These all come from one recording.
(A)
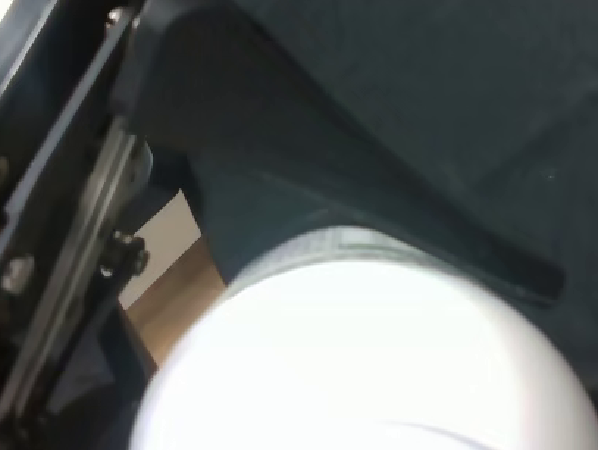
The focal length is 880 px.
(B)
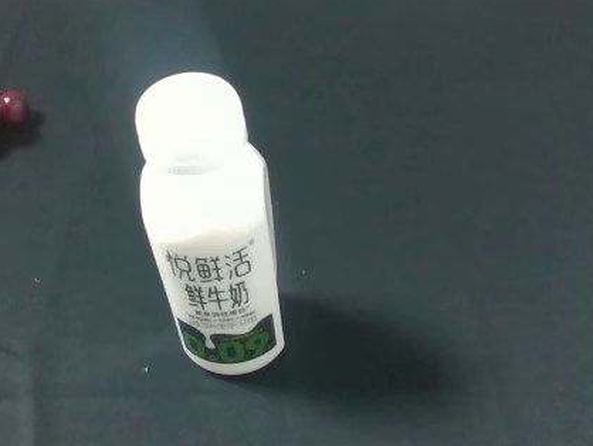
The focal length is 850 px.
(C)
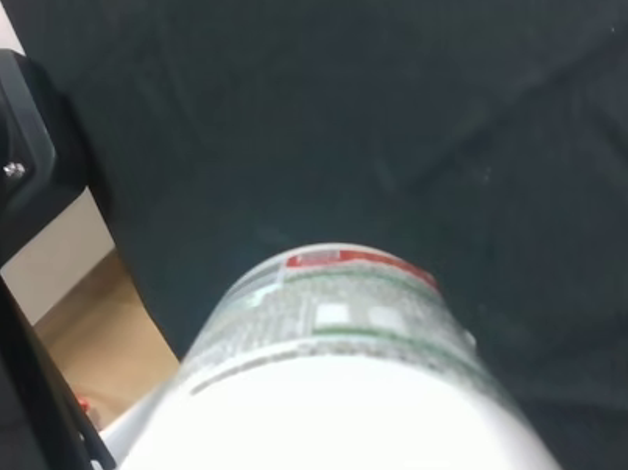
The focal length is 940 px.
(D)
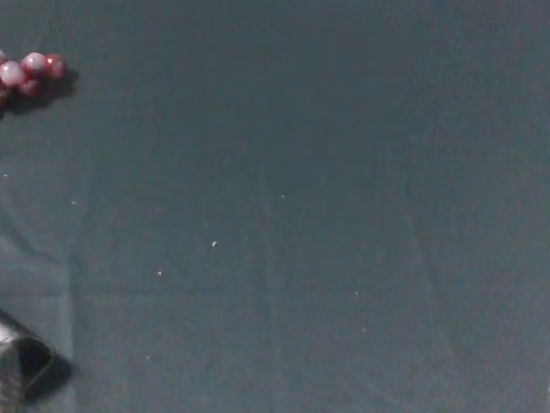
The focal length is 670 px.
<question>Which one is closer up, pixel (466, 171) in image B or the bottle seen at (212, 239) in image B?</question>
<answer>the bottle seen at (212, 239) in image B</answer>
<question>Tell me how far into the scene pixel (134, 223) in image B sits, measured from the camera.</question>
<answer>49.5cm</answer>
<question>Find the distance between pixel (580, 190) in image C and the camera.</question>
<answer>38.4cm</answer>
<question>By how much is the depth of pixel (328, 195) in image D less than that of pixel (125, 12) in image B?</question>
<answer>18.5cm</answer>
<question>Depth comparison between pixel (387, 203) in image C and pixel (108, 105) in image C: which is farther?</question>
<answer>pixel (108, 105) in image C</answer>
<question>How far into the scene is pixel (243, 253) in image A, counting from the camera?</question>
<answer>48.6cm</answer>
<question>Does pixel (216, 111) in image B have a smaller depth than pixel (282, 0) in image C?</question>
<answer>yes</answer>
